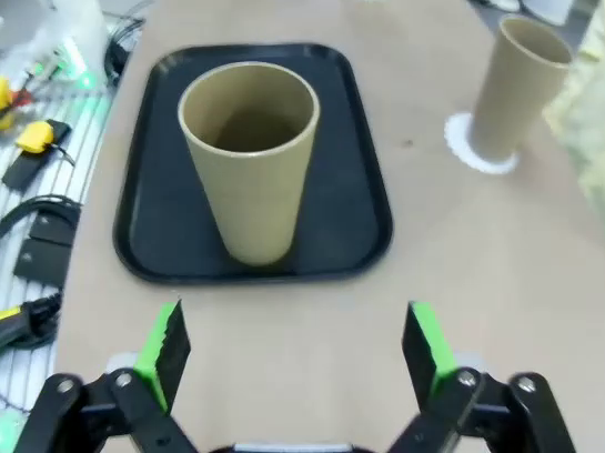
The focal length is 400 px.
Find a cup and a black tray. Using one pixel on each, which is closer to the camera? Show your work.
Cup: at (248, 114), depth ≈ 29.7 cm
Black tray: at (167, 239), depth ≈ 36.8 cm
Depths: 29.7 < 36.8
Answer: cup
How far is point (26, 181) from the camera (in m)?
0.574
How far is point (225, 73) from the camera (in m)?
0.267
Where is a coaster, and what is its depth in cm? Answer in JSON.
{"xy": [457, 124], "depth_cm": 46.8}
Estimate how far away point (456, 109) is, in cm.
48.6
